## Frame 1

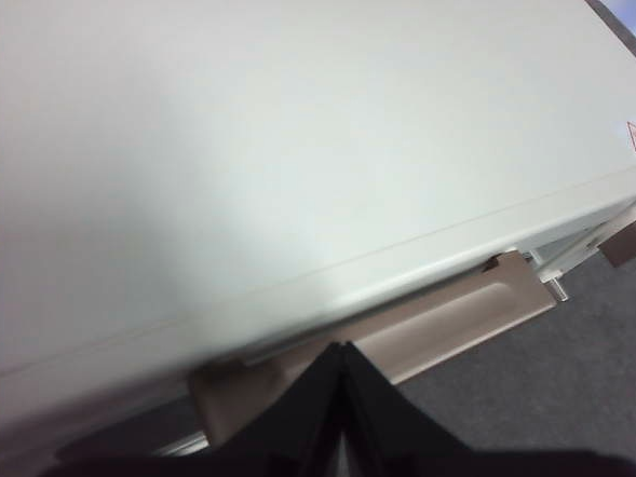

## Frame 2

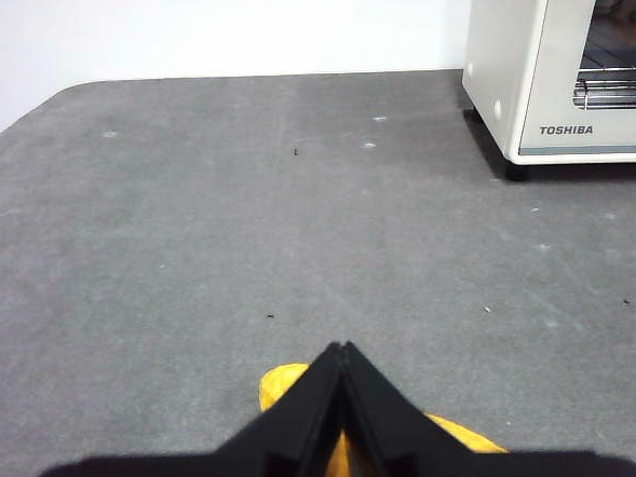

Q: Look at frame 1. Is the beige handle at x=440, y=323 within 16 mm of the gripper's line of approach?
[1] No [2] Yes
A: 1
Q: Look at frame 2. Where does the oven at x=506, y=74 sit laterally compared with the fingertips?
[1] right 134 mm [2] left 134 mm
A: 1
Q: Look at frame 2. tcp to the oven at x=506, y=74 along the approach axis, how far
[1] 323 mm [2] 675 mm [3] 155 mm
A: 1
